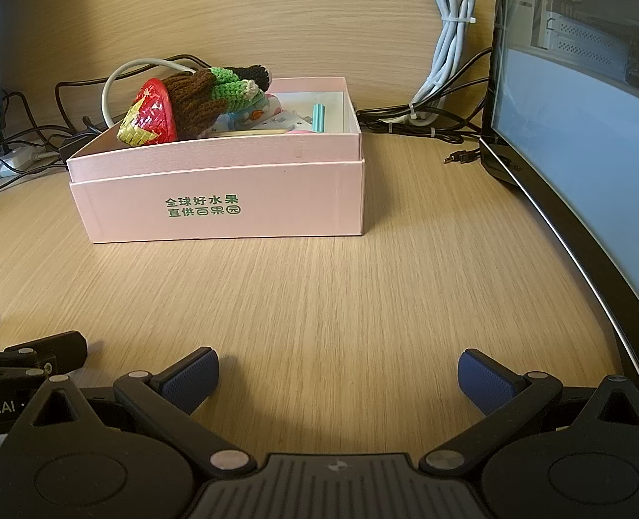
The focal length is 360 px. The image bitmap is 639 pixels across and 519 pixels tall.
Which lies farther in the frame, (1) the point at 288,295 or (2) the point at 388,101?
(2) the point at 388,101

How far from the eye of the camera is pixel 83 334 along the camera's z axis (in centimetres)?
17.2

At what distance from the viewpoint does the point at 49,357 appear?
0.396ft

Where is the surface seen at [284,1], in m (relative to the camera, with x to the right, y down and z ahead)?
(-0.043, -0.282, 0.332)

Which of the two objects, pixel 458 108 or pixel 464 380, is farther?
pixel 458 108

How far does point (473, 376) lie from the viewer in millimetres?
117

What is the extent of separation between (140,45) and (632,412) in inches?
20.56

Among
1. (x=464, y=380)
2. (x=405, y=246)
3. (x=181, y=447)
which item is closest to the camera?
(x=181, y=447)

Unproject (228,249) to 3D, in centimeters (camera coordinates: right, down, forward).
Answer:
(-5.7, -0.6, 22.9)

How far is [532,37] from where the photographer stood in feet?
0.70

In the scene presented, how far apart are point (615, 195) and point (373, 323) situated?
14.6cm

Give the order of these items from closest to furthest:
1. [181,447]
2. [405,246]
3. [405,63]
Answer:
[181,447]
[405,246]
[405,63]

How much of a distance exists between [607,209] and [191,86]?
0.28 meters

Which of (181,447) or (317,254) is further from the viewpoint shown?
(317,254)

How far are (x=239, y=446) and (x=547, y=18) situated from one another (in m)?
0.32

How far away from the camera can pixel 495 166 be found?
0.30 m

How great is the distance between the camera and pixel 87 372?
0.15 metres

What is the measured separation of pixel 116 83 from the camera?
392mm

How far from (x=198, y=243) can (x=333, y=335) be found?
117 mm

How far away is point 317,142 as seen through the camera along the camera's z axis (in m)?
0.20

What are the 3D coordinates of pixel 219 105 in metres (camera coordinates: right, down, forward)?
(-0.075, -0.113, 0.249)

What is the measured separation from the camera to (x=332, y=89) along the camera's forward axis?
1.116 feet

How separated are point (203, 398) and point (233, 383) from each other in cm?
3.3
